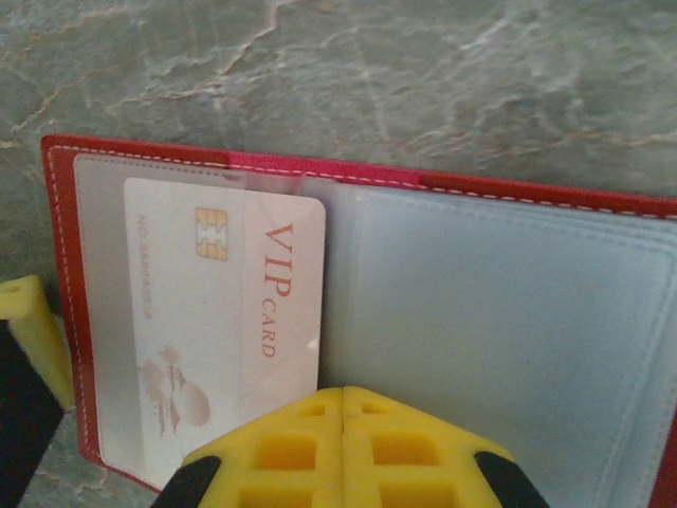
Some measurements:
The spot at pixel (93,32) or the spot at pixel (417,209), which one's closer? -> the spot at pixel (417,209)
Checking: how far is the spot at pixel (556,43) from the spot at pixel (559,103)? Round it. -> 1 centimeter
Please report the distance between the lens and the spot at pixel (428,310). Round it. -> 8 centimeters
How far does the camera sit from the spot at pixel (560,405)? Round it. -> 8 centimeters
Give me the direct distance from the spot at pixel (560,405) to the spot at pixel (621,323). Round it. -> 2 centimeters
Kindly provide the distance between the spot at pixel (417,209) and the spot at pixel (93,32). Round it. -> 9 centimeters
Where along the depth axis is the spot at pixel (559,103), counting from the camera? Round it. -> 7 centimeters
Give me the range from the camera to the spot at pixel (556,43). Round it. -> 7 centimeters
